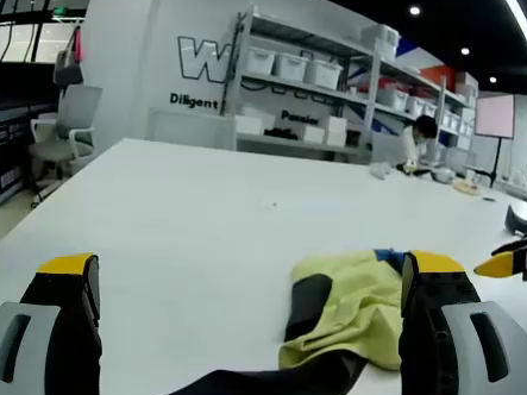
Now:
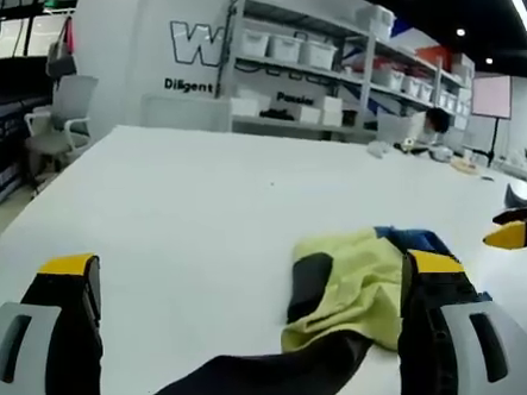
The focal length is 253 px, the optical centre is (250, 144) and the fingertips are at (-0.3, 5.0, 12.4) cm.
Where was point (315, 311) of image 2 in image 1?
[313, 330]
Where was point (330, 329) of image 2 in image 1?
[327, 348]
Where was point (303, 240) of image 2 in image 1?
[303, 261]
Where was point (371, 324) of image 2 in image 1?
[367, 344]
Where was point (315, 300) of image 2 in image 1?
[313, 320]
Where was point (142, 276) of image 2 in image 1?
[142, 285]
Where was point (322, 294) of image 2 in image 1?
[321, 314]
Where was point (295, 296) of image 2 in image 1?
[293, 316]
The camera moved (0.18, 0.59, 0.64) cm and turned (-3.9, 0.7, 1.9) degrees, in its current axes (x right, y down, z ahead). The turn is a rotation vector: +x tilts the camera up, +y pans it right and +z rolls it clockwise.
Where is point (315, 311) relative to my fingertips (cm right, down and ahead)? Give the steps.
Match in image 1: (313, 330)
Lens distortion: too large to triangulate
Estimated depth ≈ 18.9 cm
Right of the camera ≈ 6.0 cm
Down from the camera ≈ 15.2 cm
From the fingertips = (right, down, depth) - fingertips = (6.0, 15.2, 18.9) - (-0.3, 5.0, 12.4) = (6.3, 10.2, 6.5) cm
Between the fingers? no
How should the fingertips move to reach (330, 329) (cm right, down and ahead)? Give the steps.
Match in image 1: (327, 348)
Lens distortion: too large to triangulate
Estimated depth ≈ 15.6 cm
Right of the camera ≈ 6.5 cm
Down from the camera ≈ 14.9 cm
From the fingertips = (right, down, depth) - fingertips = (6.5, 14.9, 15.6) - (-0.3, 5.0, 12.4) = (6.8, 9.9, 3.2) cm
Between the fingers? no
